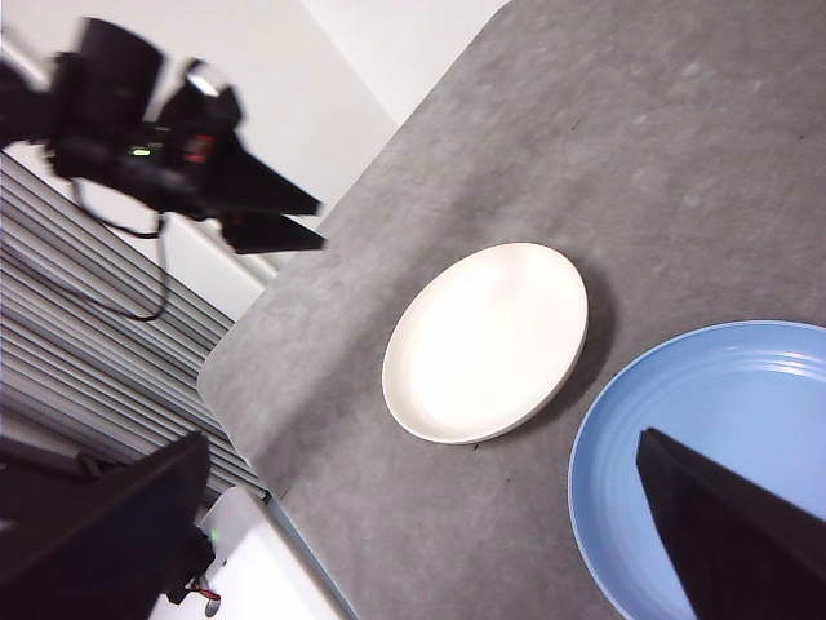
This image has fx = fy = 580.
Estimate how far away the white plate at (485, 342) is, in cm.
47.6
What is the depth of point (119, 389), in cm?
137.3
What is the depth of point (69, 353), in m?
1.287
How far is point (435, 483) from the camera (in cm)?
46.2
